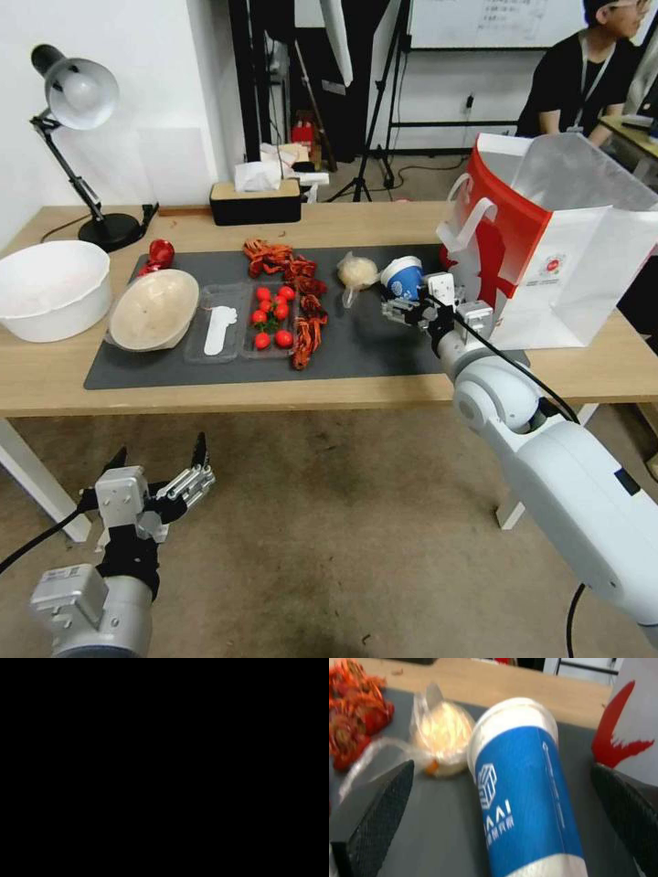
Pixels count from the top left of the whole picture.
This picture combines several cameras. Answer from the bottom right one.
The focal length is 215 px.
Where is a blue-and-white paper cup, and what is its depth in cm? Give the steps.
Location: (524, 797)
Opposite edges: (482, 814), (568, 797)
Apparent size = sqrt((568 - 482)**2 + (814 - 797)**2) = 88 px
True size ~ 6.8 cm
Distance from the camera = focal length * true size / apparent size = 215 * 6.8 / 88 = 16.6 cm
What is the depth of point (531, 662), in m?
2.350
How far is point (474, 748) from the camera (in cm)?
20.0
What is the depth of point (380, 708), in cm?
30.3
